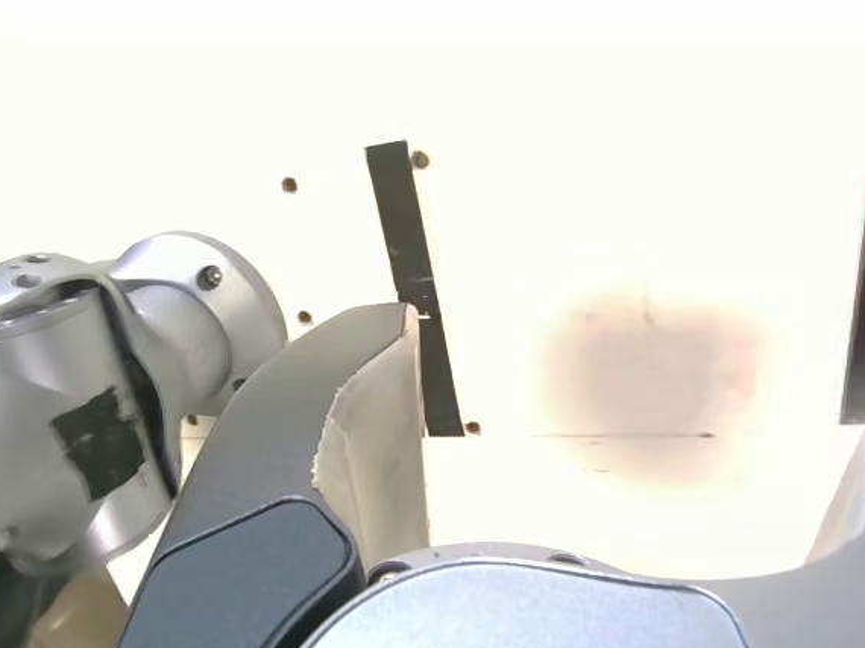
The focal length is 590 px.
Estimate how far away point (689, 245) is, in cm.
24.2
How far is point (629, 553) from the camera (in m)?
0.318
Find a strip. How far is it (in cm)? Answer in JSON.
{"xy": [416, 275], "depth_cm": 28.0}
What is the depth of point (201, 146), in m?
0.280
